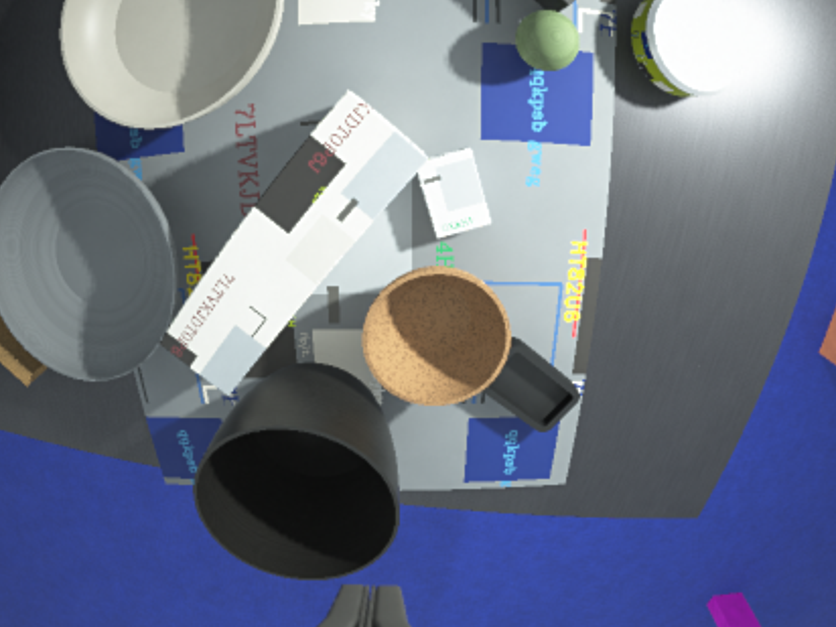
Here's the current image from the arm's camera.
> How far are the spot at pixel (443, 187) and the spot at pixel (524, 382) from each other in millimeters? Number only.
172
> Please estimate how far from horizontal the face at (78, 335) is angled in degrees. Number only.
33
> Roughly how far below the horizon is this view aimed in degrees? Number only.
69
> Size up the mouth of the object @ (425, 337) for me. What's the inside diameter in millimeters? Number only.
95
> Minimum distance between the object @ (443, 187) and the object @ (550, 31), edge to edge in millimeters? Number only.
71
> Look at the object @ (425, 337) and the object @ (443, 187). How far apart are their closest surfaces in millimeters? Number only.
20
